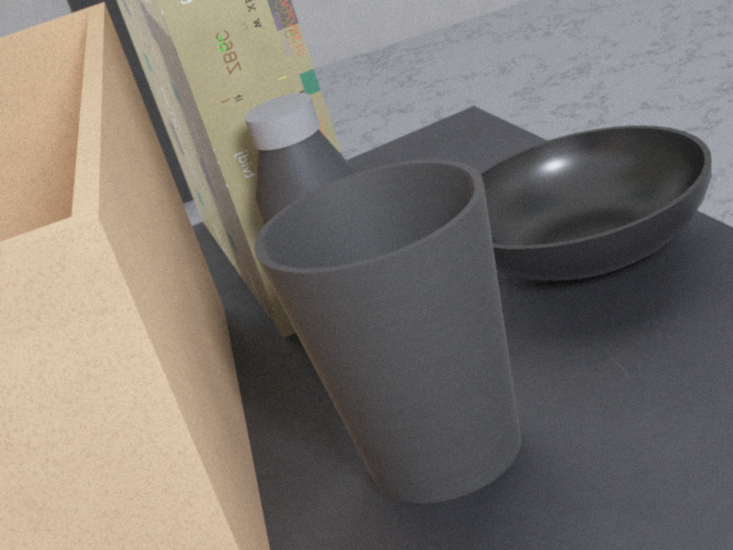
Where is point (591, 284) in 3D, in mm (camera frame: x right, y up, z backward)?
(102, -4, -602)

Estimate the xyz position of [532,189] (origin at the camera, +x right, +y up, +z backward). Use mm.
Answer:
(85, 44, -674)

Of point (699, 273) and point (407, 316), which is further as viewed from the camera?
point (699, 273)

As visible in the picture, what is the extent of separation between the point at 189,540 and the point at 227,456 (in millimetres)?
66

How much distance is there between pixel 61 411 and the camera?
0.375m

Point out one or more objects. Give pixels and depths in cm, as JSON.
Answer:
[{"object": "bowl", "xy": [593, 200], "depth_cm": 66.5}]

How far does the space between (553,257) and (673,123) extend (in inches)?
96.58

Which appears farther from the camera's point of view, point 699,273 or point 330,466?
point 699,273

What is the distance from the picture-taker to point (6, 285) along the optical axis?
35.8cm

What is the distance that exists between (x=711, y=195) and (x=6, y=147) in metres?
2.098

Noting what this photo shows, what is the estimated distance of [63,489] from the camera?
385 mm

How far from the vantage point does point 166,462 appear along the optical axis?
0.387 meters

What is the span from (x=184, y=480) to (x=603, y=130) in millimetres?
353

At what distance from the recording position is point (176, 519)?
395 mm

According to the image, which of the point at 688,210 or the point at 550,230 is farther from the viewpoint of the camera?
the point at 550,230

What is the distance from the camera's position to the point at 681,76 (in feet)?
10.384

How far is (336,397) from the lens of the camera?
48.1cm

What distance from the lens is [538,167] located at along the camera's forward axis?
67.6 cm
